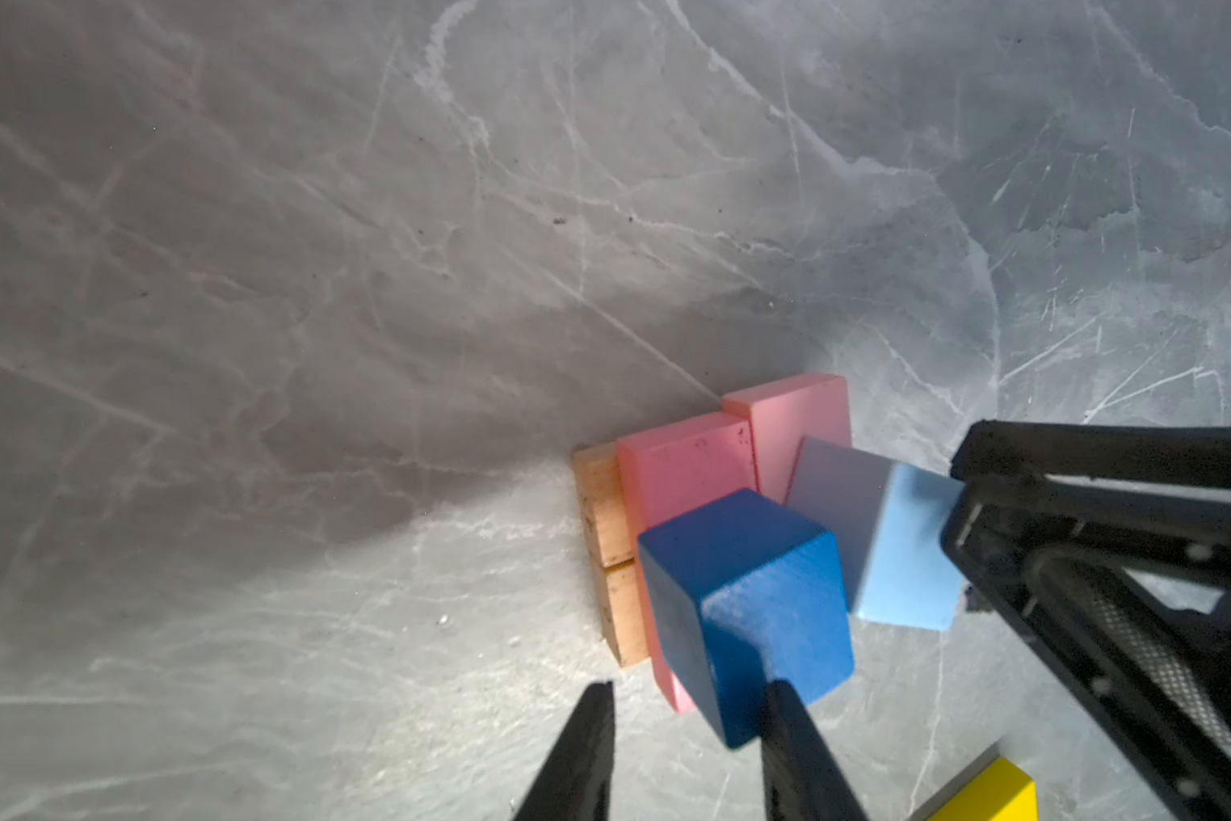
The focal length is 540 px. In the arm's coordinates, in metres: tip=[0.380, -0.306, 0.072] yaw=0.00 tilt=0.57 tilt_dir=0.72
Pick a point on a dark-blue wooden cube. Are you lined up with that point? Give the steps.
Dark-blue wooden cube: at (740, 567)
Going straight down, the gripper lands at: (607, 612)
Error right in the picture ≈ 0.010 m
Error up in the picture ≈ 0.025 m
Picture right, in the arm's axes = (cos(yaw), sin(yaw)) = (cos(0.00), sin(0.00)) = (1.000, 0.000)
Picture up, in the arm's axes = (-sin(yaw), cos(yaw)) = (0.000, 1.000)
Move = error right × picture right + error up × picture up = 0.010 × (1.000, 0.000) + 0.025 × (0.000, 1.000) = (0.010, 0.025) m
Goal = tip + move = (0.380, -0.306) + (0.010, 0.025) = (0.390, -0.281) m
Length of the move = √(0.010² + 0.025²) = 0.027 m
Lined up (within 0.02 m)? 0.027 ≥ 0.02, so no
